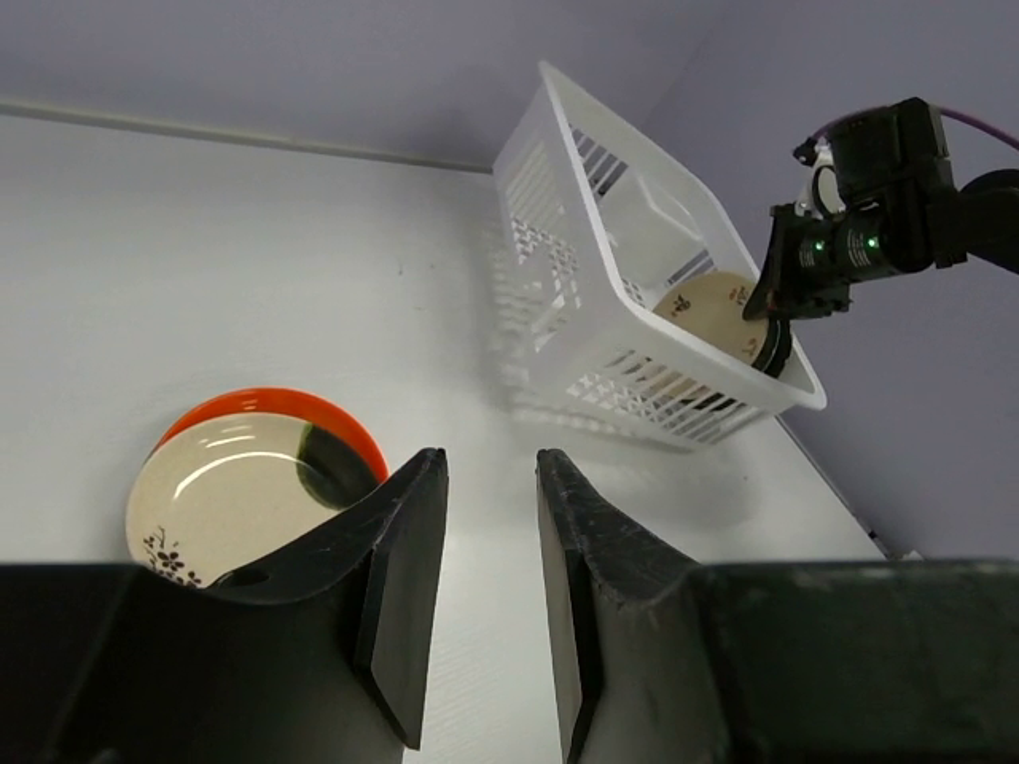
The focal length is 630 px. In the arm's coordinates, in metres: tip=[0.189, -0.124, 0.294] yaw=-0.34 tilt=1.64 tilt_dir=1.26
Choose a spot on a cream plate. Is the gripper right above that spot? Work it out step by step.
Cream plate: pixel (242, 484)
Where the gripper would land: (263, 745)
Offset right in the image ≈ -0.054 m
Offset up in the image ≈ 0.142 m
Image right, in the arm's axes = (cos(yaw), sin(yaw)) = (cos(-0.34), sin(-0.34)) = (0.943, -0.333)
Image up, in the arm's axes = (-sin(yaw), cos(yaw)) = (0.333, 0.943)
Move = offset right · image right + offset up · image up = -0.054 · (0.943, -0.333) + 0.142 · (0.333, 0.943) = (-0.004, 0.152) m
New position = tip + move = (0.189, -0.124) + (-0.004, 0.152) = (0.185, 0.028) m
Length of the move = √((-0.004)² + 0.152²) = 0.152 m
Lined up (within 0.02 m)? 0.152 ≥ 0.02, so no
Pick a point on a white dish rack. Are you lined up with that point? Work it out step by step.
White dish rack: pixel (602, 358)
Where the gripper would land: (263, 745)
Offset right in the image ≈ 0.175 m
Offset up in the image ≈ 0.275 m
Image right, in the arm's axes = (cos(yaw), sin(yaw)) = (cos(-0.34), sin(-0.34)) = (0.943, -0.333)
Image up, in the arm's axes = (-sin(yaw), cos(yaw)) = (0.333, 0.943)
Move = offset right · image right + offset up · image up = 0.175 · (0.943, -0.333) + 0.275 · (0.333, 0.943) = (0.257, 0.201) m
New position = tip + move = (0.189, -0.124) + (0.257, 0.201) = (0.446, 0.077) m
Length of the move = √(0.257² + 0.201²) = 0.326 m
Lined up (within 0.02 m)? 0.326 ≥ 0.02, so no
